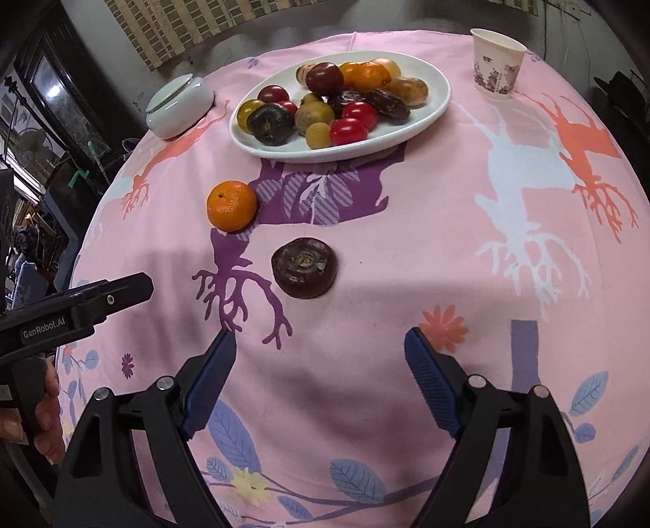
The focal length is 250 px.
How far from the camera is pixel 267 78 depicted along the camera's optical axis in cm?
28.0

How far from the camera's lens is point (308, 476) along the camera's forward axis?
11.9 cm

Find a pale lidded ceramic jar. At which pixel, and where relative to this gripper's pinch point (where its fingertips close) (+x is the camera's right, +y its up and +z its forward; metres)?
(178, 106), offset (-0.242, 0.304, 0.174)

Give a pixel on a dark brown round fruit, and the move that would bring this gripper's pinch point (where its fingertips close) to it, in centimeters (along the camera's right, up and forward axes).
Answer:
(304, 267), offset (-1.3, 3.5, 2.9)

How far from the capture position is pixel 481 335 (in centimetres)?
12.9

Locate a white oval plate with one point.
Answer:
(430, 109)

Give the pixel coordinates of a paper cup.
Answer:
(496, 65)

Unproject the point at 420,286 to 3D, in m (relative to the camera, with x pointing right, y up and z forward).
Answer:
(0.063, -0.013, 0.153)

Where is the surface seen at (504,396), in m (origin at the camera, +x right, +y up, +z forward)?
(0.065, -0.047, 0.062)

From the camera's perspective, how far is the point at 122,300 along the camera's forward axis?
11.2 centimetres

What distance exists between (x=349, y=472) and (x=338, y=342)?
0.290 feet

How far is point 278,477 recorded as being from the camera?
0.122 m

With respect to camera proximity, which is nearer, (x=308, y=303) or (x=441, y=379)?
(x=441, y=379)

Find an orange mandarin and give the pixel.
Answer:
[231,206]

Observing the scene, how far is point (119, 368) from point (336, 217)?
277mm

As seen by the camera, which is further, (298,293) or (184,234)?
(184,234)

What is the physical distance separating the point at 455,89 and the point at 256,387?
37.7cm

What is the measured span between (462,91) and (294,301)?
31.3 centimetres

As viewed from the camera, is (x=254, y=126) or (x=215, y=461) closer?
(x=215, y=461)

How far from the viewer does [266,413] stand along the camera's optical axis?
14.5 cm

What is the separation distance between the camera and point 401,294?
0.508 feet

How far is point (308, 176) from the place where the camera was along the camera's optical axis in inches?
8.38
